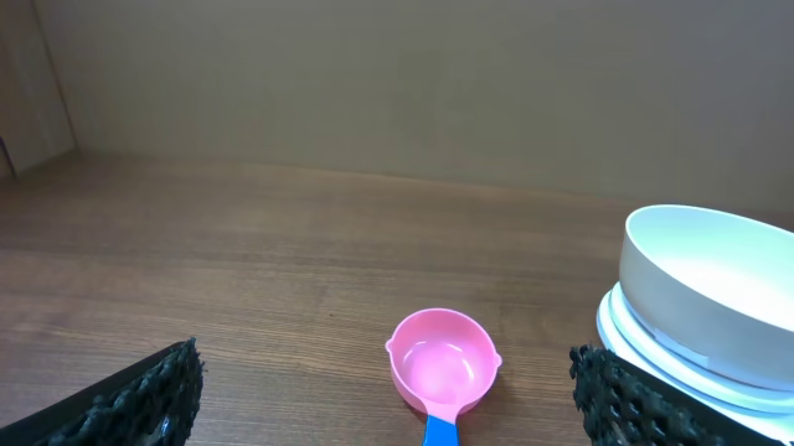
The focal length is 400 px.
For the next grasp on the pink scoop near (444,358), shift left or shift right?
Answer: right
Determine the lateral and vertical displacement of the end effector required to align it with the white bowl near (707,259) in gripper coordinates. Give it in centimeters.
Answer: right 27.7; down 11.2
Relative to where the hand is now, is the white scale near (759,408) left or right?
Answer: right
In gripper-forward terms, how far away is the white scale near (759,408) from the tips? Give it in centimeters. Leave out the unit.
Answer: 11.2
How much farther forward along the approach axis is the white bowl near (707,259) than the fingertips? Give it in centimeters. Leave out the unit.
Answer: 23.5
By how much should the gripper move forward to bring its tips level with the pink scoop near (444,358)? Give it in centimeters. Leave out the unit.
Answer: 15.7
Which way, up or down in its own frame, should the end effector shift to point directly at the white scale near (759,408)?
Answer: down
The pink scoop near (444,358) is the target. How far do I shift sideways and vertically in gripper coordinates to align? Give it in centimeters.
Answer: right 3.6; down 15.3
